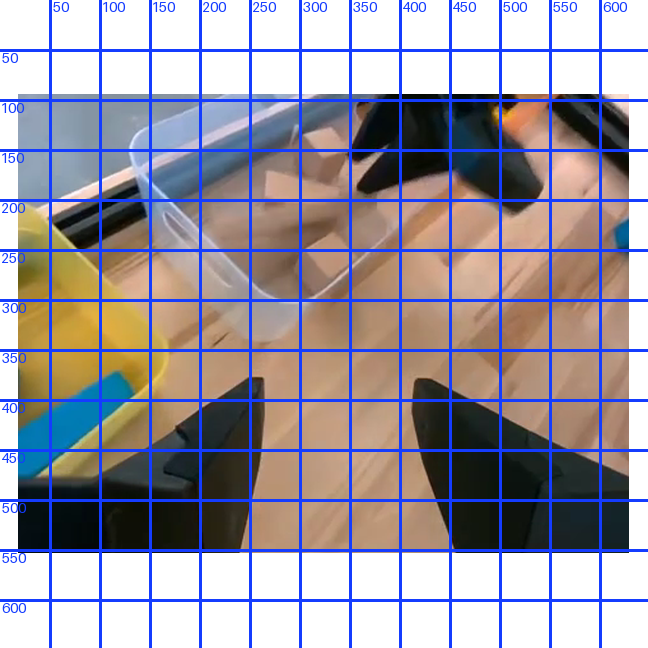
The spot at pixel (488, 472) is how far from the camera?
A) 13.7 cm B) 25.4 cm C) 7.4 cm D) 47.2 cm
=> C)
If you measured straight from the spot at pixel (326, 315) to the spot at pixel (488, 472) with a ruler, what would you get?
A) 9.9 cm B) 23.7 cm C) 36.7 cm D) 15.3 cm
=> B)
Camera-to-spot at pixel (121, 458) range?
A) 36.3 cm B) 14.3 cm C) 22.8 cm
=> C)
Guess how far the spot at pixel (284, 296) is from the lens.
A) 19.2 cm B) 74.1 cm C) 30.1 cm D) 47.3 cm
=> C)
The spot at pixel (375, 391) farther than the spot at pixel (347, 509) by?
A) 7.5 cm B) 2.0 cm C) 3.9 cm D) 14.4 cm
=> C)
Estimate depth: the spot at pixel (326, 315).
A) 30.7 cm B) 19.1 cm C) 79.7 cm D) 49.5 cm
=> A)
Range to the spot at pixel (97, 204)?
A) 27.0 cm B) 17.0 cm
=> A)
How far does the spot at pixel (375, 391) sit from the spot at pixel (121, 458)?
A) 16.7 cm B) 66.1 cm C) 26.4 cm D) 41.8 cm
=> A)
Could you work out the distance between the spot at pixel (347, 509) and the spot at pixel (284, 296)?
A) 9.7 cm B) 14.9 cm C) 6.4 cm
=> B)
